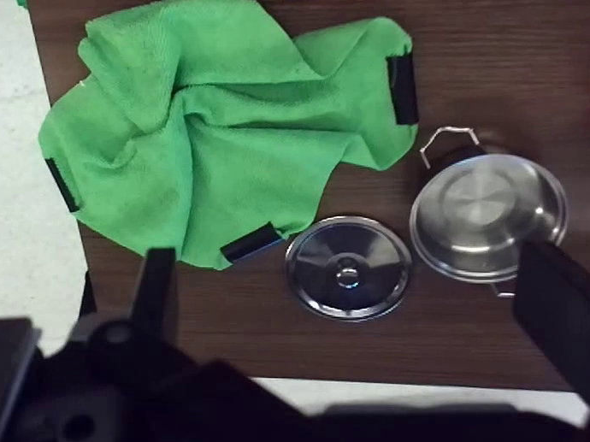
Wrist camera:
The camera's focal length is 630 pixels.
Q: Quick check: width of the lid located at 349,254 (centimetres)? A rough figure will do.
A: 10
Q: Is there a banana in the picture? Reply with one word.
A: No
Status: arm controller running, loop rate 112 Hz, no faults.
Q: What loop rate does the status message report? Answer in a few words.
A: 112 Hz
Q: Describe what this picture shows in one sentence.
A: A crumpled green cloth with black patches lies on a dark wooden surface beside a small metal pot and a round lid, with dark gripper parts at the edges of the view.
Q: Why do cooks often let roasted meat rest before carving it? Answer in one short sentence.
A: Resting helps the meat keep more of its juices when it is cut.
